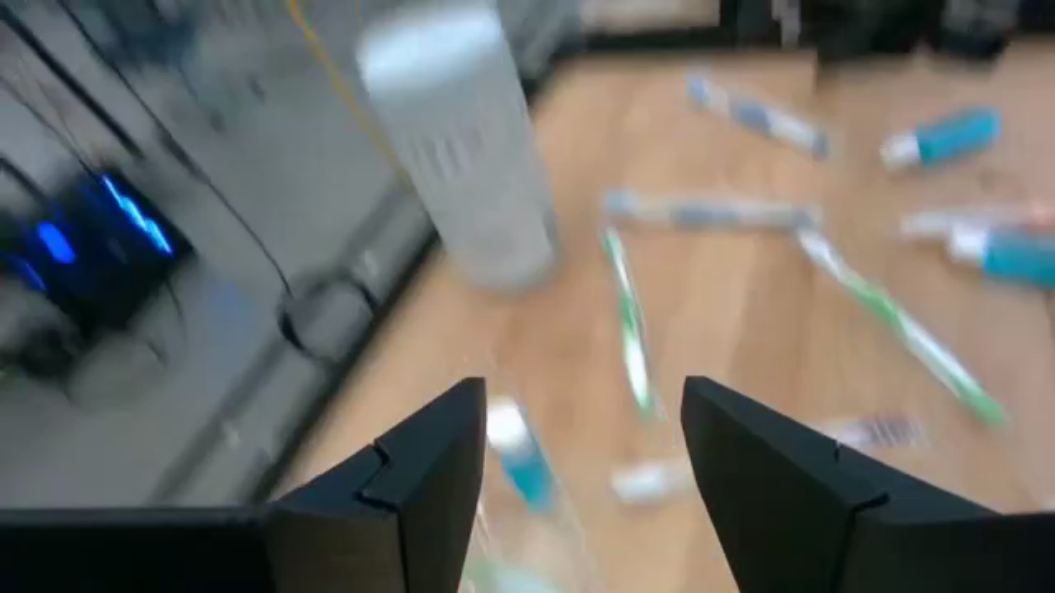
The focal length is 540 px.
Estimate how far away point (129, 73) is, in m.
2.833
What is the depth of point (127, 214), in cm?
201.5
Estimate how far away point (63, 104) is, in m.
2.495
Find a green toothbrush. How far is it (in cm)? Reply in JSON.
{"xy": [928, 351], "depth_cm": 34.3}
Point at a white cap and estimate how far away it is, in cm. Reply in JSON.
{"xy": [899, 150], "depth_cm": 45.5}
